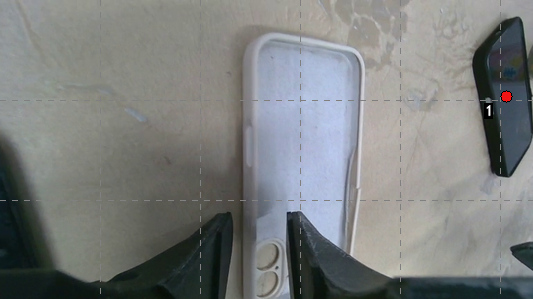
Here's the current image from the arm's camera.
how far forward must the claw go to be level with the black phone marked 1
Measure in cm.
15.8 cm
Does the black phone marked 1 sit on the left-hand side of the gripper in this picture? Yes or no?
no
